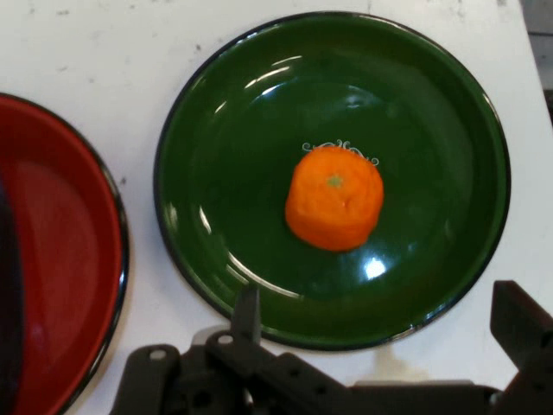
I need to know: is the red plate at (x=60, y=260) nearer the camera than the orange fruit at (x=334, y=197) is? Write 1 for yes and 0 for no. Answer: 0
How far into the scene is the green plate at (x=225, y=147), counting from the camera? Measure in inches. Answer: approximately 14.7 inches
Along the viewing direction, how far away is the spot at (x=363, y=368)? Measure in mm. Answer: approximately 331 millimeters
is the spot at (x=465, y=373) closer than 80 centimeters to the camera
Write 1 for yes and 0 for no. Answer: 1
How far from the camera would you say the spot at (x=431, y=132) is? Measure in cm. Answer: approximately 36.7 centimeters
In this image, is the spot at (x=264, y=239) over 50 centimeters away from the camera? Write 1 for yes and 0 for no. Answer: 0
